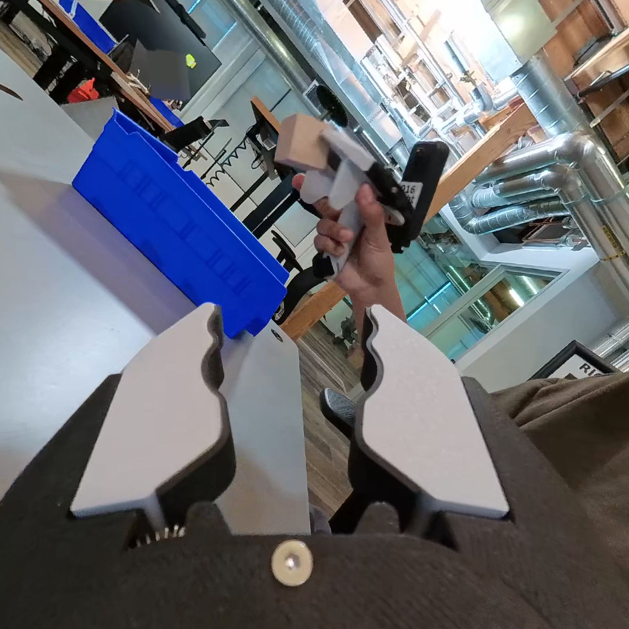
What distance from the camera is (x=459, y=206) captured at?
4167 millimetres

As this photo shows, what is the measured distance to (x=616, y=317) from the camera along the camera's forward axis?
3.029m

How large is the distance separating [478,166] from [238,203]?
212.8cm

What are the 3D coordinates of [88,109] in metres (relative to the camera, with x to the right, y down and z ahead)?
(-1.806, -1.631, 2.705)

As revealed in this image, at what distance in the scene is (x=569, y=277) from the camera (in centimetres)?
305.0

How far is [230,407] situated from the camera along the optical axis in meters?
0.314

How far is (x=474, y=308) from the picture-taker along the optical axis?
4782 millimetres

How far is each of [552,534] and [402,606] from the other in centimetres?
3.1

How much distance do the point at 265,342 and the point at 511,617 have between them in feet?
1.751

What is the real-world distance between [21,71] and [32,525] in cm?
85.1

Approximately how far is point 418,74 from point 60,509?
5.222 m

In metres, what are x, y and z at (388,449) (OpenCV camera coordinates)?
(0.015, 0.028, 0.071)

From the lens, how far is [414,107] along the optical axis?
4.426 meters

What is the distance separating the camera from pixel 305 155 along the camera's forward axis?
1.100 ft

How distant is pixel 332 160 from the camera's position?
384 mm

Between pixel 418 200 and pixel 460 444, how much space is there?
0.393 meters

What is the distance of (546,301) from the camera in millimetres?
3026

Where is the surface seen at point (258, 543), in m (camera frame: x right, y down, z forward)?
(-0.009, 0.035, 0.050)
